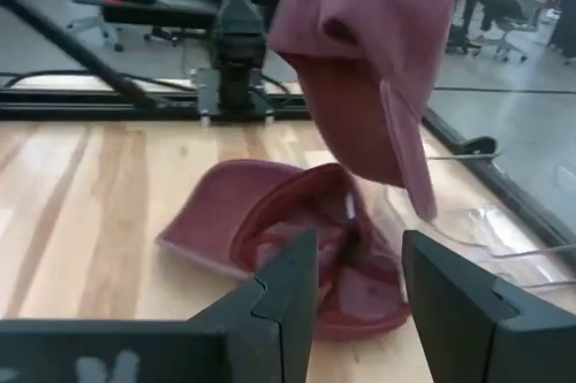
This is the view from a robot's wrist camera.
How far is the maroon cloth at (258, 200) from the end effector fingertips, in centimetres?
That's about 28.7 centimetres.

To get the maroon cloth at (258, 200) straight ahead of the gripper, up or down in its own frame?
Shift down.

